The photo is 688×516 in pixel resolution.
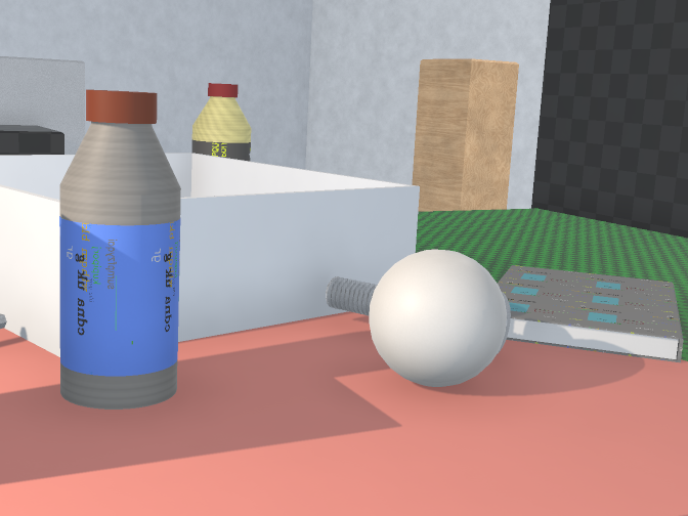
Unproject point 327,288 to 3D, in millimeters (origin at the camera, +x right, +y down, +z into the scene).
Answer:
(-10, 18, 544)

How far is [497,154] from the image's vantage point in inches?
71.71

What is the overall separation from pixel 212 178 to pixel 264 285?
26.7 cm

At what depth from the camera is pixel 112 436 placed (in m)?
0.359

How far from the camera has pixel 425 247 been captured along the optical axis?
853mm

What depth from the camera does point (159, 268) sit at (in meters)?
0.387

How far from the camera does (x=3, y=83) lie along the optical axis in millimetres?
1761

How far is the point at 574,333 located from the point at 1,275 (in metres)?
0.327

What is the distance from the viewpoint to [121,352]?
0.385m

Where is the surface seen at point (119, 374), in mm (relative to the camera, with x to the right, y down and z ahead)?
(-96, 50, 386)

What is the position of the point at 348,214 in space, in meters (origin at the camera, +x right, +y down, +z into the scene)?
(0.003, -0.027, 0.570)

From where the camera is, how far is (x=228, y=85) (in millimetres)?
900

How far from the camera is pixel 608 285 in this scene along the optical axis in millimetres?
644

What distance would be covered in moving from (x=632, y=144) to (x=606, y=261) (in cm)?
29.2

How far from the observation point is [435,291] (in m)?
0.412

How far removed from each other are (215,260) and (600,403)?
8.55 inches
